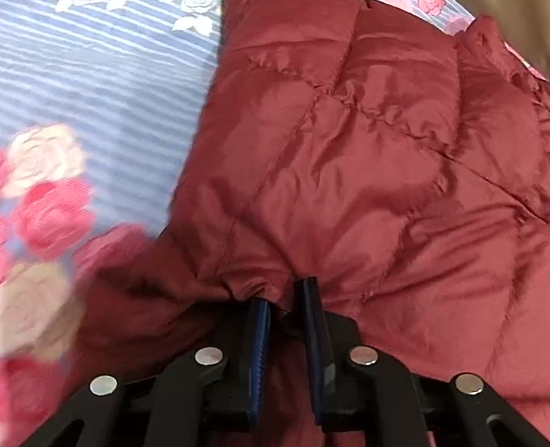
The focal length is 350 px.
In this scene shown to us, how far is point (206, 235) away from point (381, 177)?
0.070m

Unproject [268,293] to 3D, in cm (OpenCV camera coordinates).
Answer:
(-0.2, 2.2, 10.9)

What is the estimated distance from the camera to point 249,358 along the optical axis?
0.081 metres

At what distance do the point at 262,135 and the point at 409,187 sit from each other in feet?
0.209

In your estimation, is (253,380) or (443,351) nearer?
(253,380)

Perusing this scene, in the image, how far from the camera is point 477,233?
0.447 ft

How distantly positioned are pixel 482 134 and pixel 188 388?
0.556 feet

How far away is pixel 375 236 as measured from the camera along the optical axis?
0.418ft

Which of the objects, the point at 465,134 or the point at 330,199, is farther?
the point at 465,134

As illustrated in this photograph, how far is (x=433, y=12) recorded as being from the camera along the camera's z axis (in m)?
0.260

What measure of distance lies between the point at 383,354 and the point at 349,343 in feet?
0.037

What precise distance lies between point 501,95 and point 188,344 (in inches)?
8.12

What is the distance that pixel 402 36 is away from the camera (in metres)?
0.159

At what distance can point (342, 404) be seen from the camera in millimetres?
67

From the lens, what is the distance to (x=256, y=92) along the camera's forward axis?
0.124m

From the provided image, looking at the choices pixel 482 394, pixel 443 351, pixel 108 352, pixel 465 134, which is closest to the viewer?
pixel 482 394

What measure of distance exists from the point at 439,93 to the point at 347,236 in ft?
0.309

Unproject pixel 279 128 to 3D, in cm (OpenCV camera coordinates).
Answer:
(0.2, -3.4, 12.2)

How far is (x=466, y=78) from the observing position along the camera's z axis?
0.169 metres

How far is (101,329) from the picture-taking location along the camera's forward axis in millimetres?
98

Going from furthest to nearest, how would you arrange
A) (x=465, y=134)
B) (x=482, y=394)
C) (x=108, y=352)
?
(x=465, y=134) → (x=108, y=352) → (x=482, y=394)

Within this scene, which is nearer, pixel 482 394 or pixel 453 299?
pixel 482 394

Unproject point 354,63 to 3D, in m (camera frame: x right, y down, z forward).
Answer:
(0.036, -0.072, 0.142)
